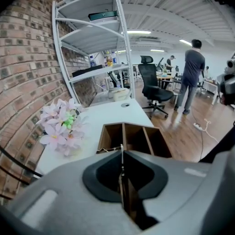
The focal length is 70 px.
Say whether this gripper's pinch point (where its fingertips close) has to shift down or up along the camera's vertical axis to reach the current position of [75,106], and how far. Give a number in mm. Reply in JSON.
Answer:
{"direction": "up", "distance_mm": 90}

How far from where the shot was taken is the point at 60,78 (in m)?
0.461

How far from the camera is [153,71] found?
117.4 centimetres

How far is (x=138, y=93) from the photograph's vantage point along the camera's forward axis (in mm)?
2519

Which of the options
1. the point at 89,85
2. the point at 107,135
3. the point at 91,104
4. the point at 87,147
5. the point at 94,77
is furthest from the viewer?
the point at 94,77

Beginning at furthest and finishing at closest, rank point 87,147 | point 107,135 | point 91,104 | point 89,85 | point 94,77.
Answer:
1. point 94,77
2. point 89,85
3. point 91,104
4. point 87,147
5. point 107,135

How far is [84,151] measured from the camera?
9.69 inches

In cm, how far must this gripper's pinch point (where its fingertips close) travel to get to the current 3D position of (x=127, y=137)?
10.7

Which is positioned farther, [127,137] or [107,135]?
[127,137]

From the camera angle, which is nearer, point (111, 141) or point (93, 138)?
point (111, 141)

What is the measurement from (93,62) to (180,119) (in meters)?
1.851

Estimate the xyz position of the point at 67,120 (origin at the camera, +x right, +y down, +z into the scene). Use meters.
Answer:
(-0.141, 0.007, 0.171)

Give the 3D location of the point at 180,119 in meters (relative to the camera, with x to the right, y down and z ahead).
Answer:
(1.350, 0.046, 1.167)

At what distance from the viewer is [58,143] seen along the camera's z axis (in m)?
0.137

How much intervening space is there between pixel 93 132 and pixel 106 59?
82.3 cm

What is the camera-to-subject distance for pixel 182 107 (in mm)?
1454

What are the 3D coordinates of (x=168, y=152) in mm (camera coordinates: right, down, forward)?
(124, 85, 134)

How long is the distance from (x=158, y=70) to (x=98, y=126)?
13.218ft

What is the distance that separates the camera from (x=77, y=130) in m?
0.187

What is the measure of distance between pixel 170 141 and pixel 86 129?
1200 millimetres

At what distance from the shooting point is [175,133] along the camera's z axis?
0.966 meters

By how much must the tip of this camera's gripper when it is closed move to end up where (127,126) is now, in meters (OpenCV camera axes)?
(0.015, -0.029, 0.072)

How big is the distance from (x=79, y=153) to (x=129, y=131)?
0.220 meters

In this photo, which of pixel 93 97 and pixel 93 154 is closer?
pixel 93 154

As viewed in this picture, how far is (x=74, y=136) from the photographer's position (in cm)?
18.5

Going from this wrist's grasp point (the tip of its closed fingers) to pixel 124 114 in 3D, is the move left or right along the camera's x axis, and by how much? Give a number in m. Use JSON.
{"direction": "right", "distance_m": 0.030}

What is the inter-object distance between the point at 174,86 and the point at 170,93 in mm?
2377
